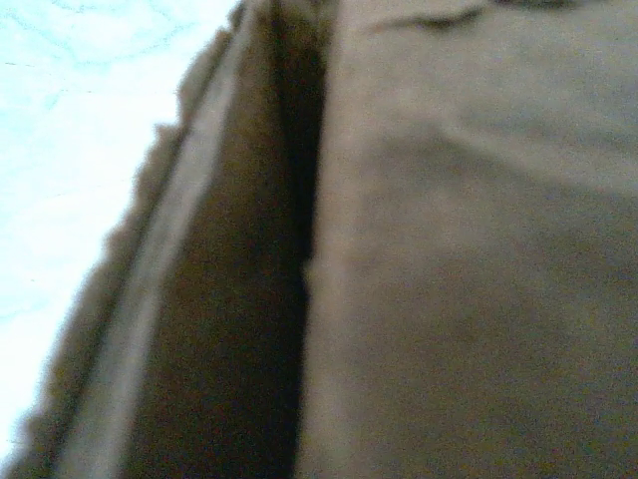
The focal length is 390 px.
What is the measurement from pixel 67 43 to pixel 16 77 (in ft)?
0.105

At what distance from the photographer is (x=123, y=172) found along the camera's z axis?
0.696 feet

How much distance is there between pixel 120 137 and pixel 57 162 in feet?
0.122

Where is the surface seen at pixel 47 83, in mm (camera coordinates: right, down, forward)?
(-138, -82, 201)

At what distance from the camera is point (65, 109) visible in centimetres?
20.4

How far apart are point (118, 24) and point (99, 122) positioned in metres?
0.050

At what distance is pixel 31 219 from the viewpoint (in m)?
0.215

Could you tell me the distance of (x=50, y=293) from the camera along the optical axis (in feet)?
0.735

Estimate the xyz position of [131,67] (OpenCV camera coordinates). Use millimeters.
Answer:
(-95, -90, 201)

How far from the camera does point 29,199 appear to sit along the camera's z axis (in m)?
0.212

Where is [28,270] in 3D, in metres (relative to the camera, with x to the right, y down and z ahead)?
(-0.162, 0.017, 0.221)

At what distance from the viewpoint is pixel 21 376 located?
234mm

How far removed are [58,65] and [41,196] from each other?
69 millimetres

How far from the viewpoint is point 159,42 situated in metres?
0.200

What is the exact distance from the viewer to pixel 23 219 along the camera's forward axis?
0.703ft

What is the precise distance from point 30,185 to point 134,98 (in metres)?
0.075

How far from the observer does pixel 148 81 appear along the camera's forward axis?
20.3cm

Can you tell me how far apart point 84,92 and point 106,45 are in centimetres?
2.7

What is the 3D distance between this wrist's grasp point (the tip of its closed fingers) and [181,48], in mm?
186
